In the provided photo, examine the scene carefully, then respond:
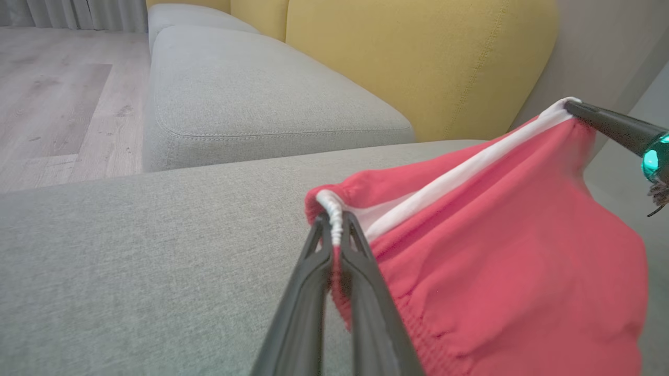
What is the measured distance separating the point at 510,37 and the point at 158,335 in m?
0.741

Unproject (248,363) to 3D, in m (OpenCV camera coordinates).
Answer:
(-0.040, 0.075, 0.114)

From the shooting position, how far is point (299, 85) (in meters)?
0.565

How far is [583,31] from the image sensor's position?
0.598 m

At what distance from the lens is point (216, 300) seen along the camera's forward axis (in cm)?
13.6

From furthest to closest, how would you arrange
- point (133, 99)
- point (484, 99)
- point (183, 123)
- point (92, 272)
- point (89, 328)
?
point (133, 99), point (484, 99), point (183, 123), point (92, 272), point (89, 328)

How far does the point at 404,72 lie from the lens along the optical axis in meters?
0.699

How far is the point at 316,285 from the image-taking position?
0.232 ft

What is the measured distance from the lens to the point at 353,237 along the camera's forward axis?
0.094 metres

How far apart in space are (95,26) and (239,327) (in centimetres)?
359.3

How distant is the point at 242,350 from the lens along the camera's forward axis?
0.390 feet

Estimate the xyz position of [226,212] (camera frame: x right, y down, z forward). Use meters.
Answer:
(-0.083, 0.010, 0.193)

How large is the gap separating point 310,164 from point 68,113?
133.5cm

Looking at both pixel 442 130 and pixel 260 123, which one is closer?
pixel 260 123

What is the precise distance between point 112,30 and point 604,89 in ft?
12.042

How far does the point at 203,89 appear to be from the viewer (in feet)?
1.539

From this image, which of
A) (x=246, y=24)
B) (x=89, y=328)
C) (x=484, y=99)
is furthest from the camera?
(x=246, y=24)

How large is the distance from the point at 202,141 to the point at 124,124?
0.943 m

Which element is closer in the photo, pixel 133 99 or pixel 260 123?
pixel 260 123

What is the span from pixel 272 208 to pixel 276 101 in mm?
343

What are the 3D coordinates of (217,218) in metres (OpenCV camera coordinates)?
(-0.086, 0.014, 0.187)

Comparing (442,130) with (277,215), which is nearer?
(277,215)

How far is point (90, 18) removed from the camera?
224.4 centimetres
